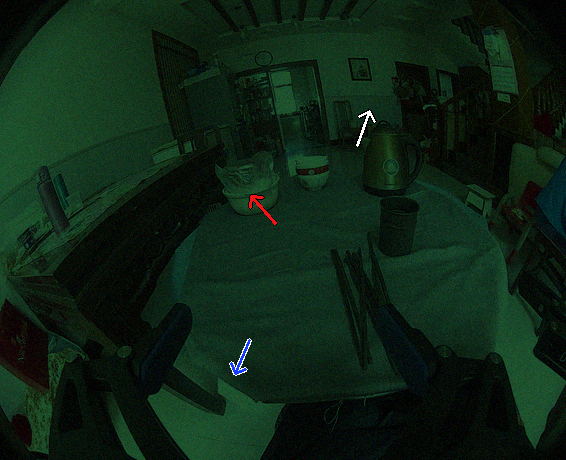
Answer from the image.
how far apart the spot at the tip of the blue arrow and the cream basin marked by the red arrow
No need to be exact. ~47 centimetres
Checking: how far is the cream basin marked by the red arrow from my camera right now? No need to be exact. ~60 centimetres
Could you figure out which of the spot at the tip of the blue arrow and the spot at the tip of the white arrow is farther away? the spot at the tip of the white arrow
